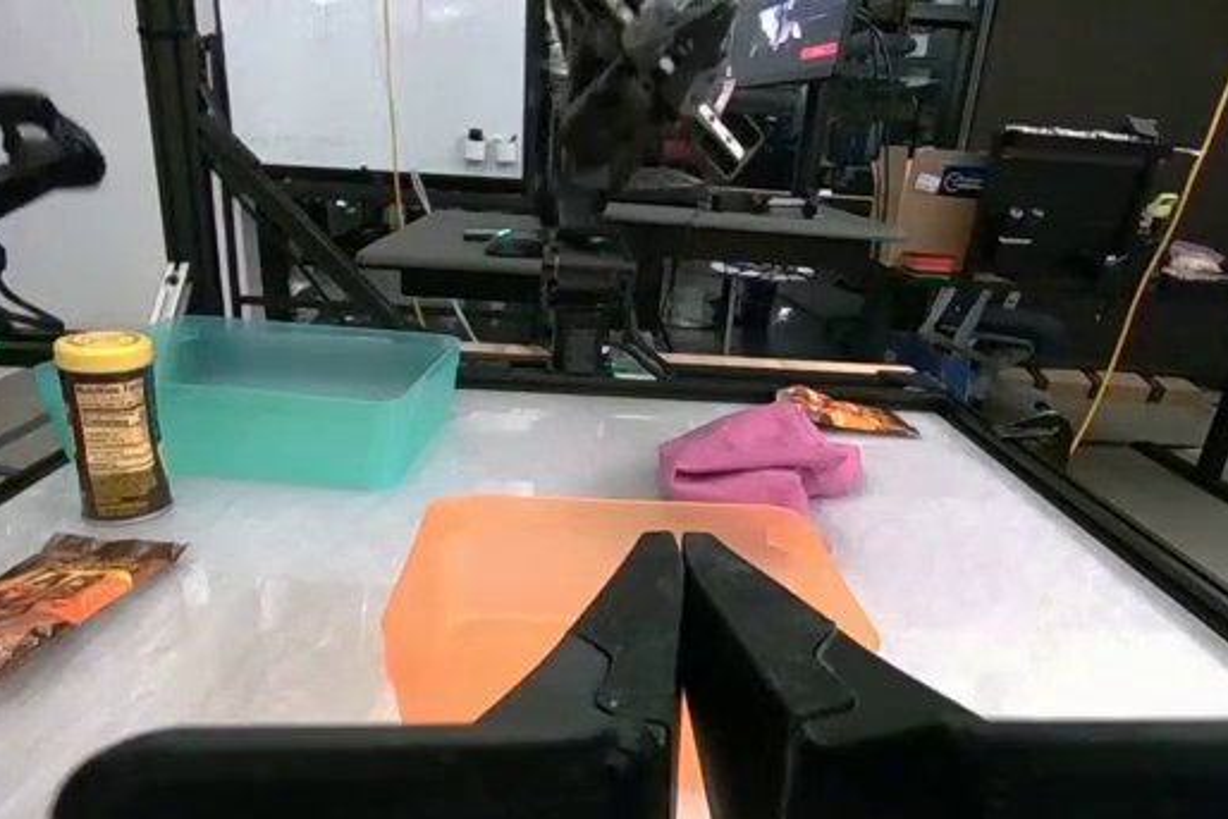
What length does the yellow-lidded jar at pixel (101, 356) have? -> I make the yellow-lidded jar at pixel (101, 356) about 11cm.
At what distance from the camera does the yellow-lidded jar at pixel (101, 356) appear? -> It's 41cm away.
